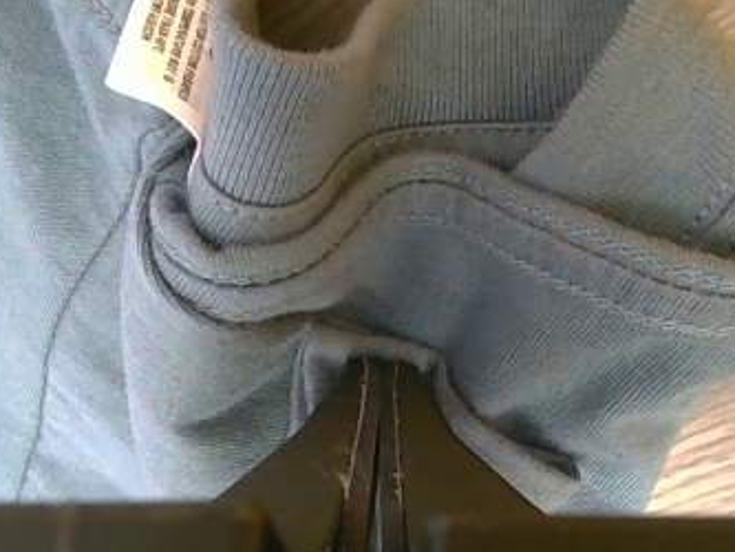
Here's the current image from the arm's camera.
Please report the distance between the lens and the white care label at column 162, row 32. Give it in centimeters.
13.3 centimeters
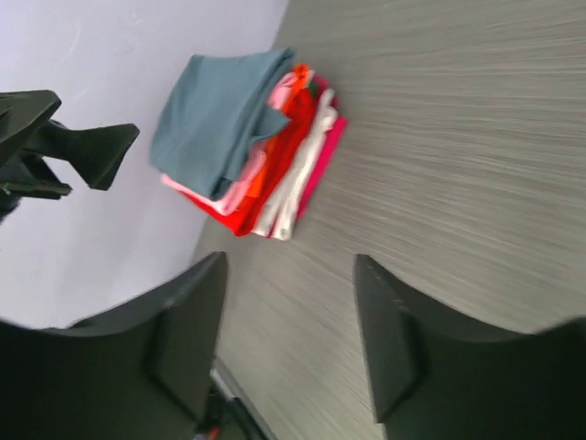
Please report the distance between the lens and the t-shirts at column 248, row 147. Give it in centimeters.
44.1 centimeters
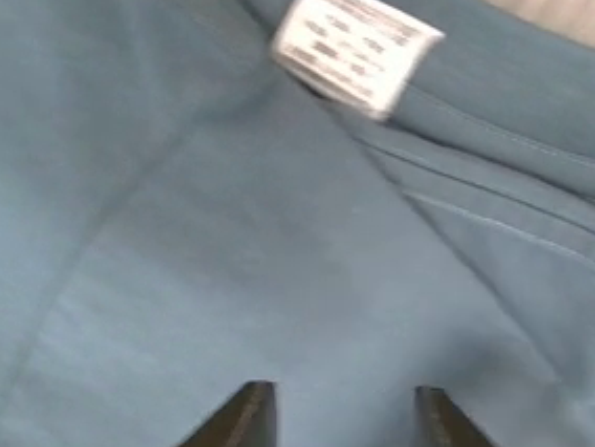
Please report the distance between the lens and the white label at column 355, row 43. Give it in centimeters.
17.0 centimeters
